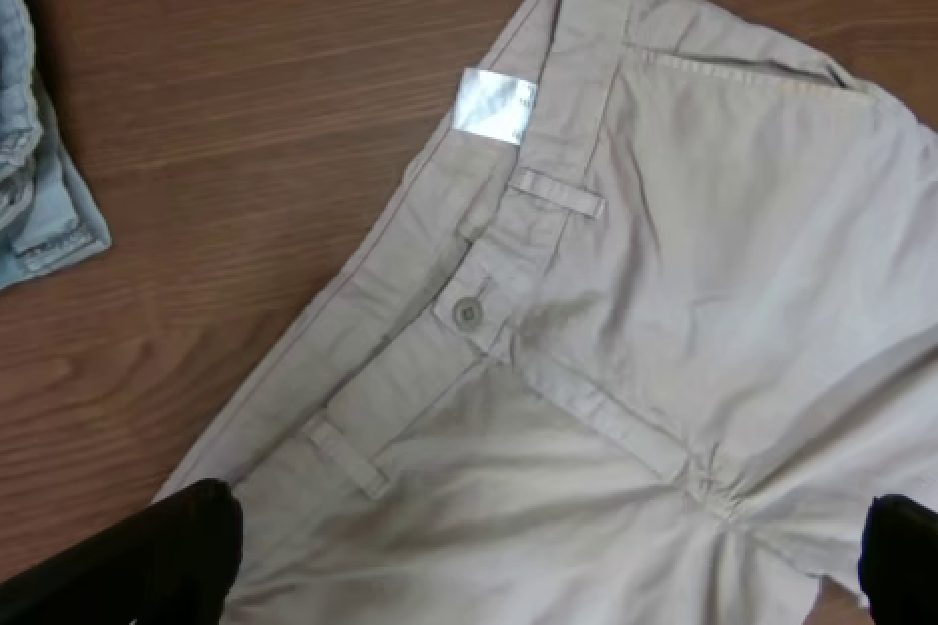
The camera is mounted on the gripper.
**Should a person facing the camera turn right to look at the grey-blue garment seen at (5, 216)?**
yes

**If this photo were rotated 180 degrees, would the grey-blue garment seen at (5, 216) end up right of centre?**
yes

